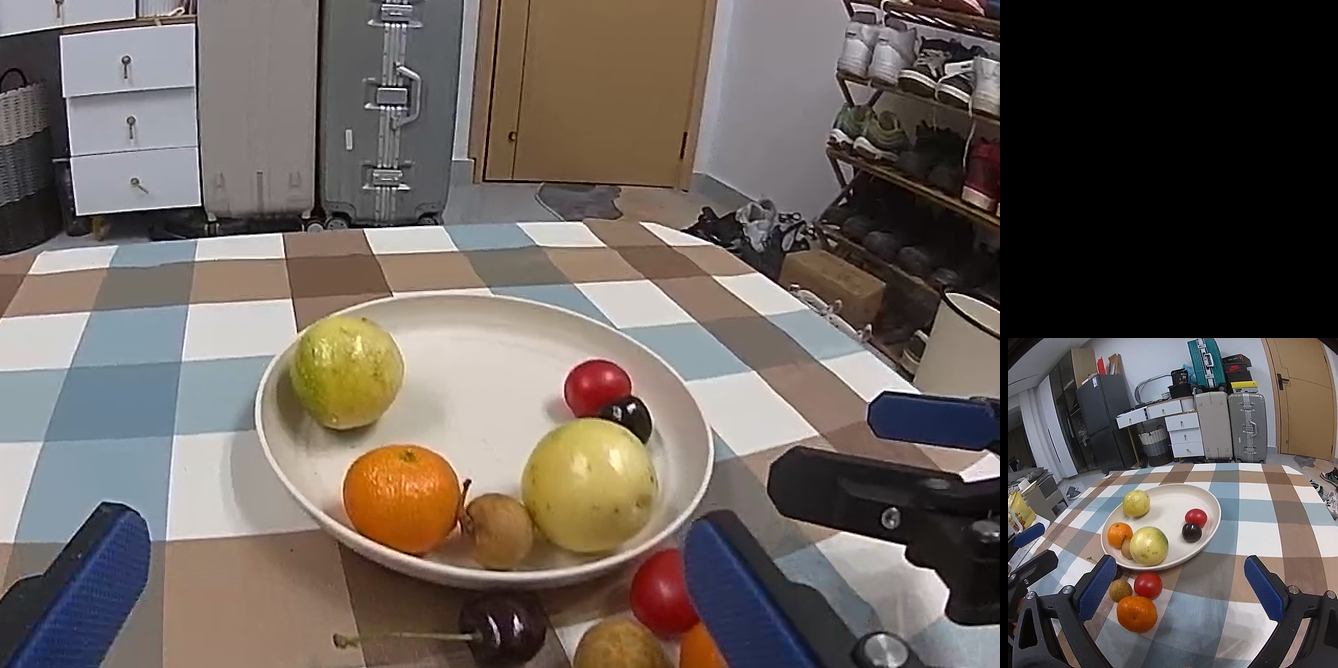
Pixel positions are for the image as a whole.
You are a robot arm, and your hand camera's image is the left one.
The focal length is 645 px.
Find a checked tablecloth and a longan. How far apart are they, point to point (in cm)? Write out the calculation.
Checked tablecloth: at (16, 422), depth: about 35.3 cm
Longan: at (502, 532), depth: about 27.2 cm
Gap across the image: about 29.6 cm
Depth gap = 35.3 - 27.2 = 8.1 cm
Total distance = sqrt(gap across the image^2 + depth gap^2) = sqrt(29.6^2 + 8.1^2) = 30.7 cm
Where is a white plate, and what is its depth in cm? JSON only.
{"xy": [485, 322], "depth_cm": 46.5}
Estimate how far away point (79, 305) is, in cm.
49.1
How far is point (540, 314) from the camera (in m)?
0.46
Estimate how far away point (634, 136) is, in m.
3.29
